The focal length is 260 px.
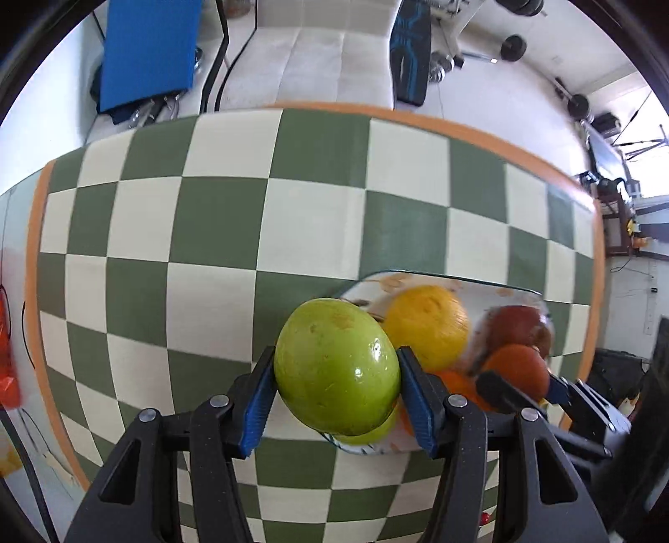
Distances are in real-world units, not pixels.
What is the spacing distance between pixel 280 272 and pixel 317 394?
130mm

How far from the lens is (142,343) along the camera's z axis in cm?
18.3

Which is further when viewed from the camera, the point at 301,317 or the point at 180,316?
the point at 180,316

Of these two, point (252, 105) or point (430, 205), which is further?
point (252, 105)

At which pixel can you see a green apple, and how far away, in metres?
[337, 368], 0.084 metres

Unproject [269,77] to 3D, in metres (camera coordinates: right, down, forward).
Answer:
(-0.166, -0.512, 0.467)

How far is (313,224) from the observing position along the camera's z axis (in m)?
0.200

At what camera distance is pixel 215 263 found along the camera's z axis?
0.191m

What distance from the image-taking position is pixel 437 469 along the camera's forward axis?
0.231 m

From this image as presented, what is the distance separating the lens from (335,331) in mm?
90

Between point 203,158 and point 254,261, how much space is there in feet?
0.348

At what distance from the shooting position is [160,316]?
0.186 m

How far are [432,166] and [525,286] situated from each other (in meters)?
0.169

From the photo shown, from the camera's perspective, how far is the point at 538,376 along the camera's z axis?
0.404ft

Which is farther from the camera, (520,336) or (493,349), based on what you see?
(493,349)

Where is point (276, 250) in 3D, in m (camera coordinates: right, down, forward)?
(-0.047, -0.026, 0.197)

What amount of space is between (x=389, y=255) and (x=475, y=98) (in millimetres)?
1495

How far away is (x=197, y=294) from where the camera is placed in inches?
7.48
